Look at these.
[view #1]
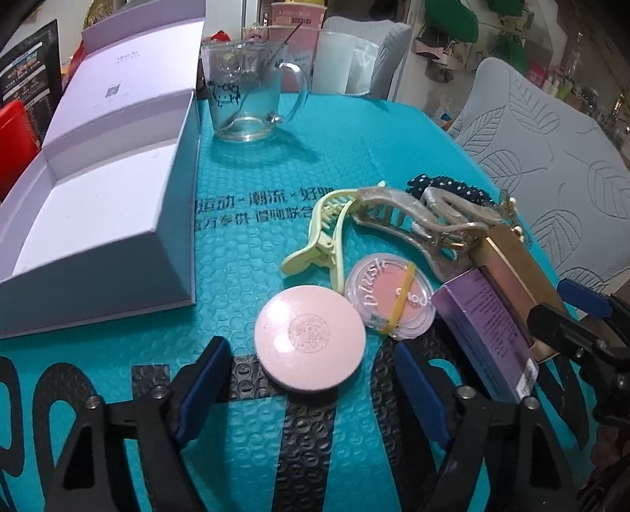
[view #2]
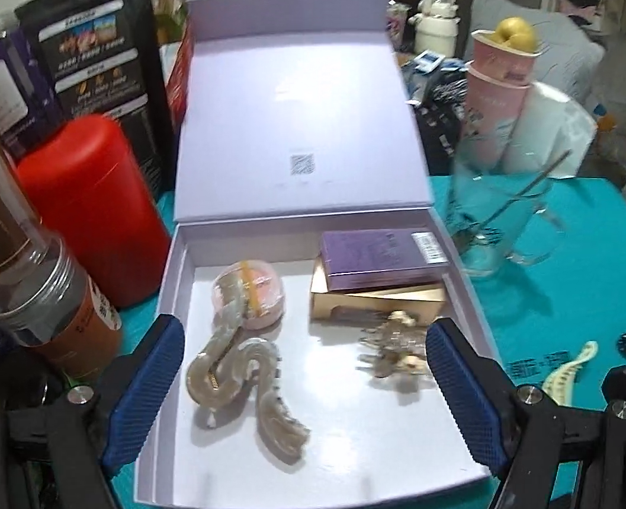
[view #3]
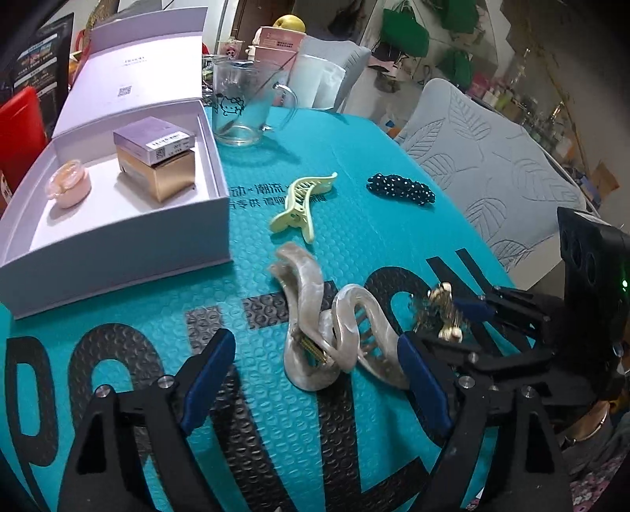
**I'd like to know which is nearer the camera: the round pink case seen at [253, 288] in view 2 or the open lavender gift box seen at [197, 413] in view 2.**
The open lavender gift box.

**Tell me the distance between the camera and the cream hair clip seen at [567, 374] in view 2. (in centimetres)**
Approximately 22.6 centimeters.

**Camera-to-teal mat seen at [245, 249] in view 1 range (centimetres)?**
Approximately 15.3 centimeters.

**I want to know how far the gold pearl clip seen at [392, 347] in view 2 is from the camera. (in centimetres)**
Approximately 23.3 centimeters.

